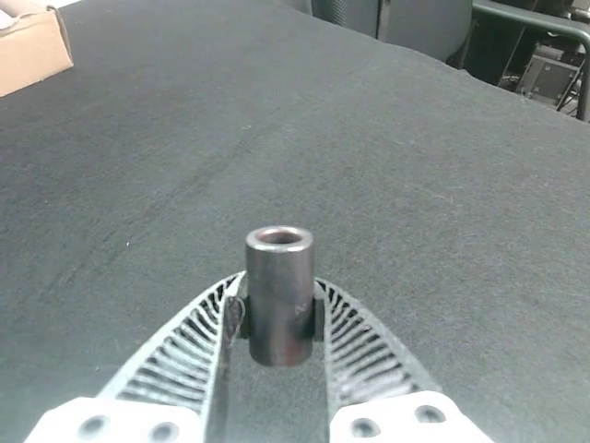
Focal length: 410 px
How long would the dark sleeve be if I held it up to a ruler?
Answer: I'd put the dark sleeve at 41 millimetres.
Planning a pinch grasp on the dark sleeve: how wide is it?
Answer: My estimate is 19 millimetres.
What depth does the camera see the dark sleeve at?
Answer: Around 115 millimetres.
